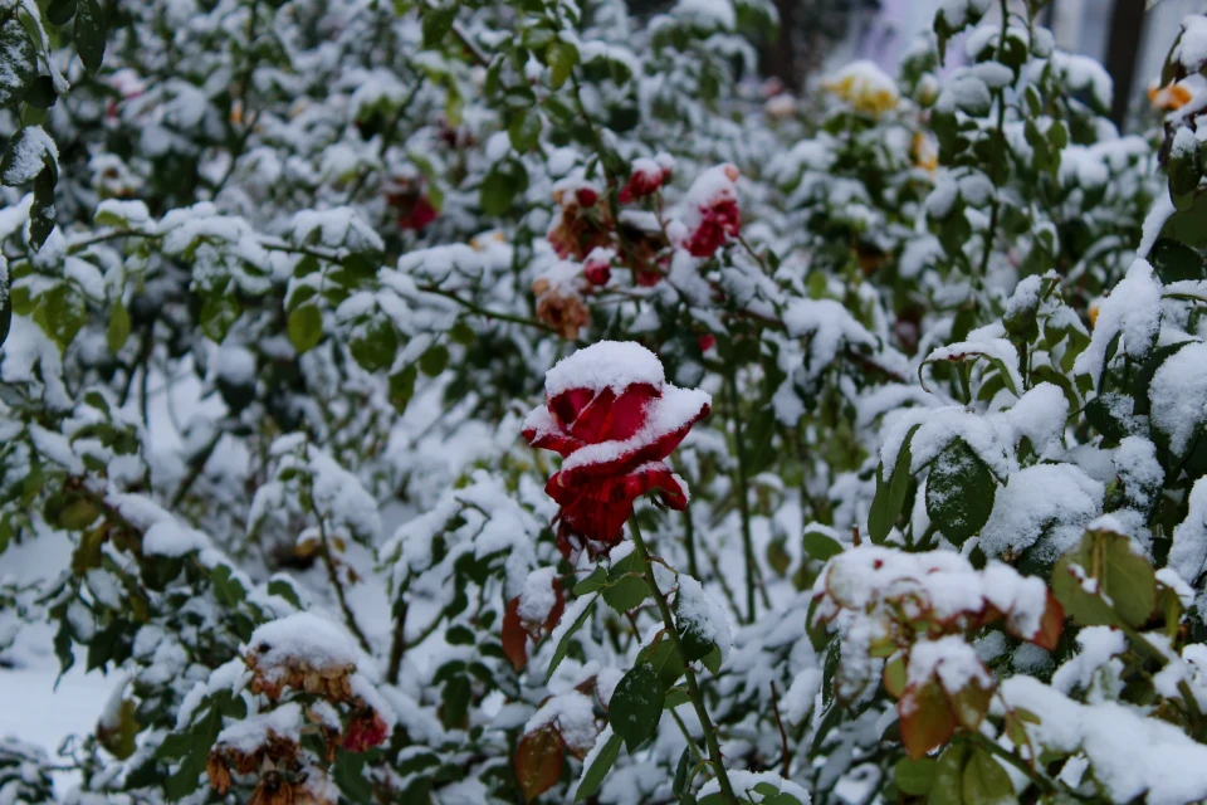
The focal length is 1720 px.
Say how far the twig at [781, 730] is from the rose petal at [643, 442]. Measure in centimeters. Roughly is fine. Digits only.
29
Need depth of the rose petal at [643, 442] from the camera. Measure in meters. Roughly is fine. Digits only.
0.66
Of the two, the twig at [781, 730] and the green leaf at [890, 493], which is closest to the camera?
green leaf
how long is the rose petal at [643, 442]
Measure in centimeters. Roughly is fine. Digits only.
7
